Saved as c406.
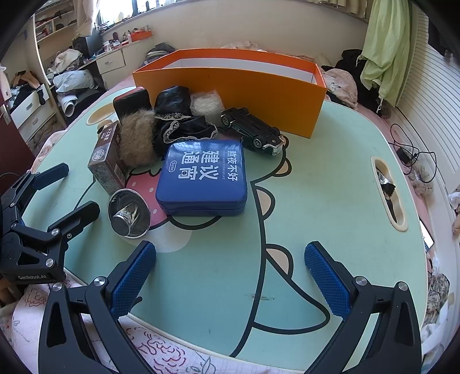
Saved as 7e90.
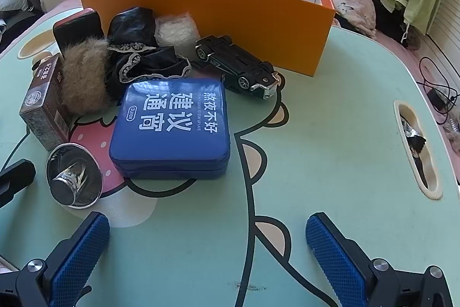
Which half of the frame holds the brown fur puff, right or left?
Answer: Left.
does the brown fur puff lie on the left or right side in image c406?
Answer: Left.
